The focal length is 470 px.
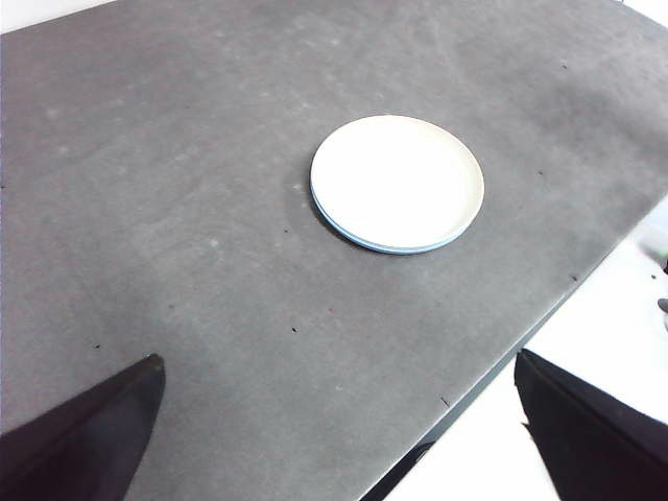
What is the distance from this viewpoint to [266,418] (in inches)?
16.54

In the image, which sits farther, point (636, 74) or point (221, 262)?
point (636, 74)

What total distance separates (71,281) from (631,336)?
578 mm

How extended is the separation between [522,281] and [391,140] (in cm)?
23.7

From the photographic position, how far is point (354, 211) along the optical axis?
542 mm

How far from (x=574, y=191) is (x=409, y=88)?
0.27 meters

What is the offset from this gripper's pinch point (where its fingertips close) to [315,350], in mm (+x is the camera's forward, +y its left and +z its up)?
(336, 26, -67)

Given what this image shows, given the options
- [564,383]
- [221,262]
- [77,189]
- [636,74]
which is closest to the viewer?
[564,383]

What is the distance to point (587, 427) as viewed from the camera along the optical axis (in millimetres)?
90

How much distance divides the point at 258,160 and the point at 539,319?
37.5 centimetres

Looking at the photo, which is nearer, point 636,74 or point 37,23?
point 37,23

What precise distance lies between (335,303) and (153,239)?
0.685 feet

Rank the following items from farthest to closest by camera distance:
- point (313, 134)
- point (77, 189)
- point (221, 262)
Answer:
point (313, 134), point (77, 189), point (221, 262)

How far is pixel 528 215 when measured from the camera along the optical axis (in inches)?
22.97

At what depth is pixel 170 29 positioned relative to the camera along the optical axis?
72.6 centimetres

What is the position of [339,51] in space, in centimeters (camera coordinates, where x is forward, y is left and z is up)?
(73.5, 0.4, 30.8)

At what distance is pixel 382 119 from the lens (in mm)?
615

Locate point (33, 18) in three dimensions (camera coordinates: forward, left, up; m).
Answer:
(0.699, 0.456, 0.345)

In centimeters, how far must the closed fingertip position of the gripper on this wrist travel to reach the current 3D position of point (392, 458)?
32.8

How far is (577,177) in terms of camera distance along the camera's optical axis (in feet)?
2.05

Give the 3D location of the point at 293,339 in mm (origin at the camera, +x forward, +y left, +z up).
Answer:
(463, 47, -87)

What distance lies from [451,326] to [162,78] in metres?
0.51

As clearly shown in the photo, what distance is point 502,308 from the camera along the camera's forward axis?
1.657ft

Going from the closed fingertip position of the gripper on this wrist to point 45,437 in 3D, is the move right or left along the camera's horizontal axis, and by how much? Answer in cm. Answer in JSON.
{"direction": "left", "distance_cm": 5.3}

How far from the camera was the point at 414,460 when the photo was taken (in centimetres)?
41.6

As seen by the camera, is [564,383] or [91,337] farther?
[91,337]

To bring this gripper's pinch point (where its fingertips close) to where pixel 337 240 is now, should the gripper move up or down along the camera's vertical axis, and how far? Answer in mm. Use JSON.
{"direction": "up", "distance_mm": 41}
